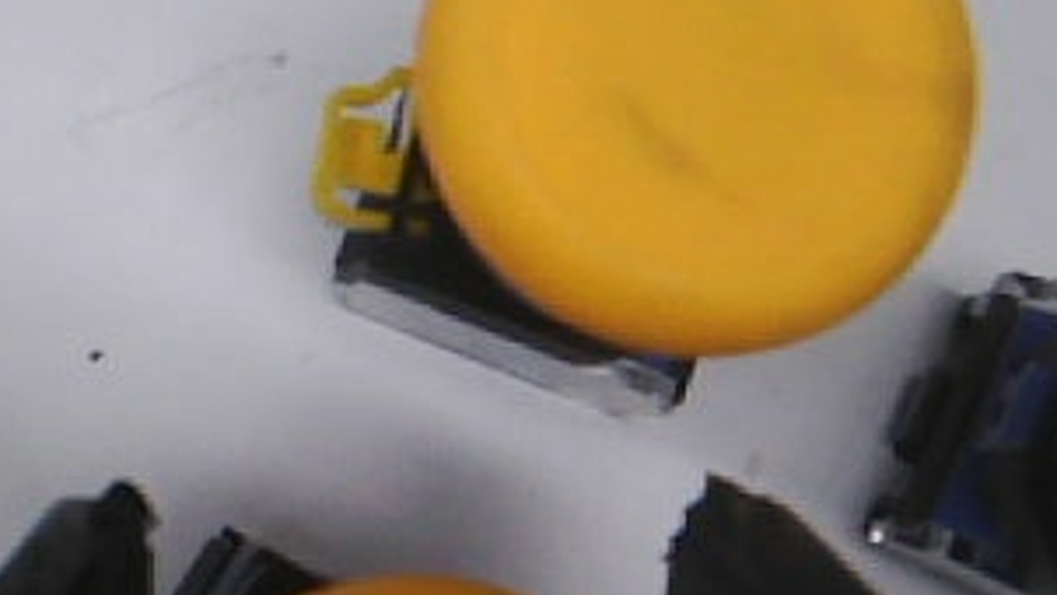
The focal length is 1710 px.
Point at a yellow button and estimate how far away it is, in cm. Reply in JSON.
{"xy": [701, 71], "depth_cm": 11.3}
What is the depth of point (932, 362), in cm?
18.7
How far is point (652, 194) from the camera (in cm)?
11.1
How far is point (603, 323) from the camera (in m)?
0.113
